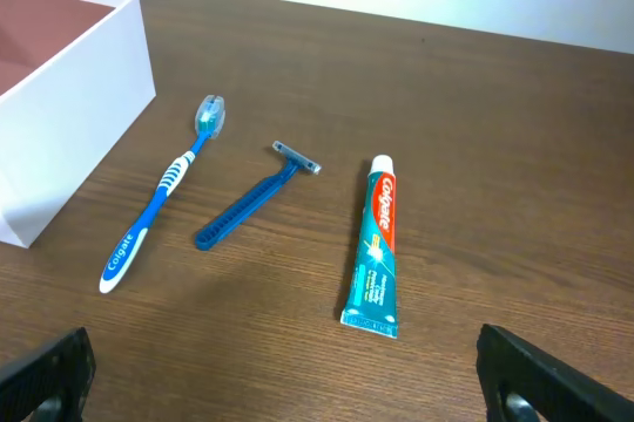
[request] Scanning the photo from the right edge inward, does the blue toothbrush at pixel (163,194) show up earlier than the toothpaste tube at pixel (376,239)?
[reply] no
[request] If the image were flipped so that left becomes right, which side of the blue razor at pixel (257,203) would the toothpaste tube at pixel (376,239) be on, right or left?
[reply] left
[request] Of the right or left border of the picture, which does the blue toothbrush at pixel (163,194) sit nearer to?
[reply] left
